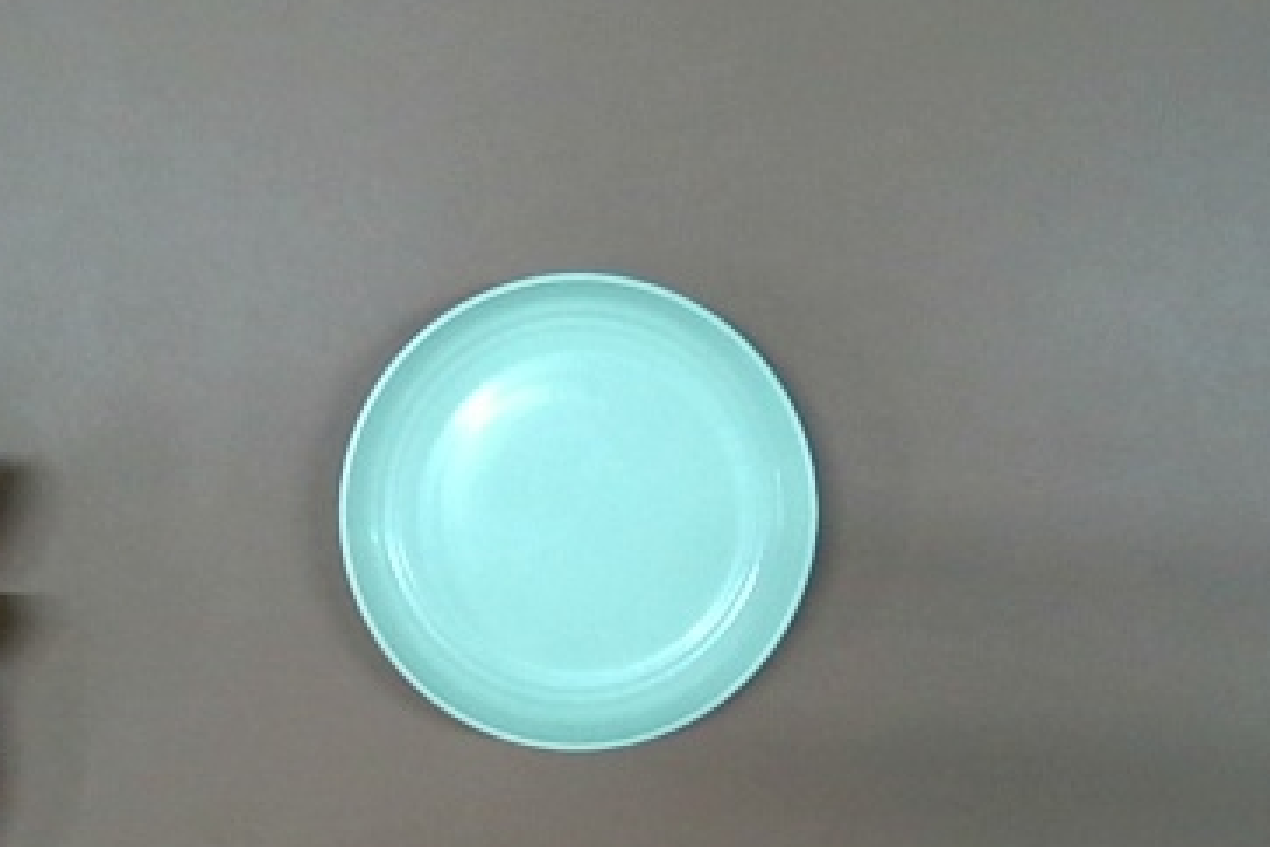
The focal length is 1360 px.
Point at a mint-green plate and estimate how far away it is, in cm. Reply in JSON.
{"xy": [575, 484], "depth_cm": 58.5}
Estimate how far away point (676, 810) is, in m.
0.612
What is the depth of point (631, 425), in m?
0.580
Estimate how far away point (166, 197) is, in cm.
57.4
